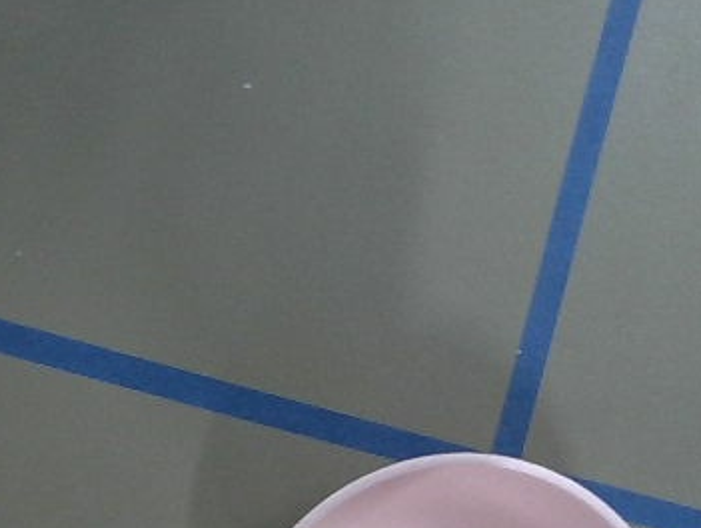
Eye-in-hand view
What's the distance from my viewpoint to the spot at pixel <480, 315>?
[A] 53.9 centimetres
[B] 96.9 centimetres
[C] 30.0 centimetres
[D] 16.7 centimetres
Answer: [C]
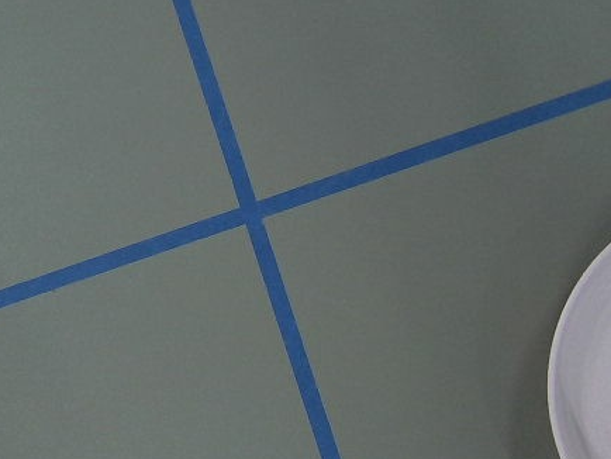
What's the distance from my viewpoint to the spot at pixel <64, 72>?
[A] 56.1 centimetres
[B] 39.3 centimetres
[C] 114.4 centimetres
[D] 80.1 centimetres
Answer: [B]
